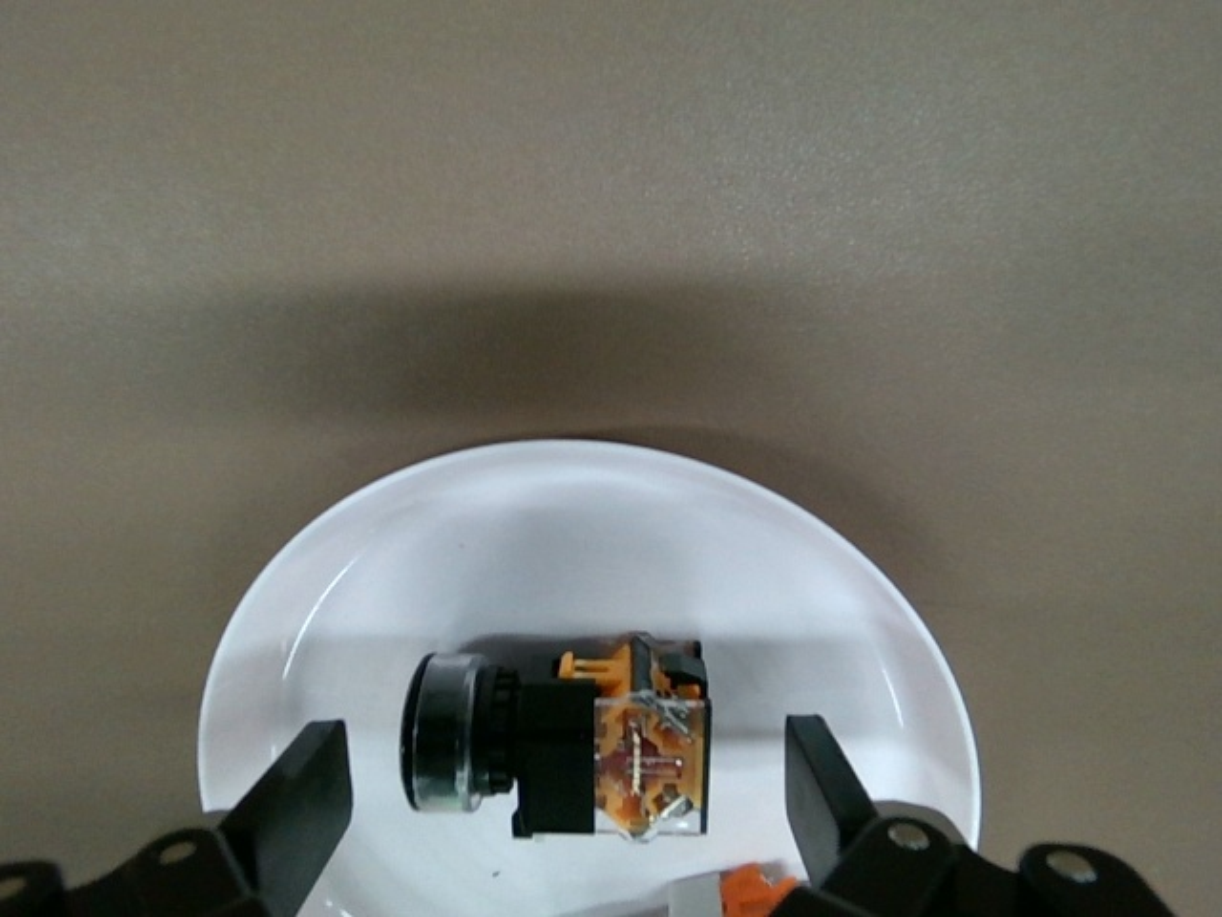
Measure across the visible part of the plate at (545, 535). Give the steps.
Actual size ≈ 17.1 cm
Edge pixels: (209, 679), (953, 679)
Size in pixels = 953 − 209 = 744 px
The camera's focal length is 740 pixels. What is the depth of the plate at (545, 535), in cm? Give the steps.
Depth = focal length × actual size ÷ size in pixels = 740 × 17.1 ÷ 744 = 17.0 cm
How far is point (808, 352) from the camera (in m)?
0.164
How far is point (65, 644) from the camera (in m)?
0.197
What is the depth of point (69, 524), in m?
0.188
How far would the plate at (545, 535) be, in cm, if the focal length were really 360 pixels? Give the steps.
Depth = focal length × actual size ÷ size in pixels = 360 × 17.1 ÷ 744 = 8.3 cm
